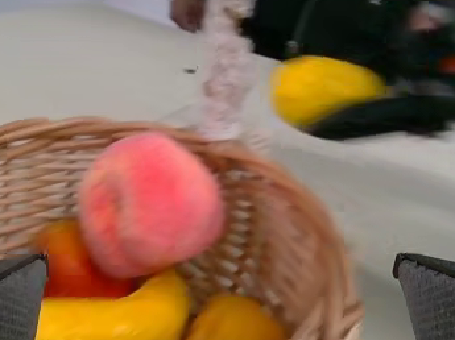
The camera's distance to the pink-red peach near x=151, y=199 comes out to 9 in.
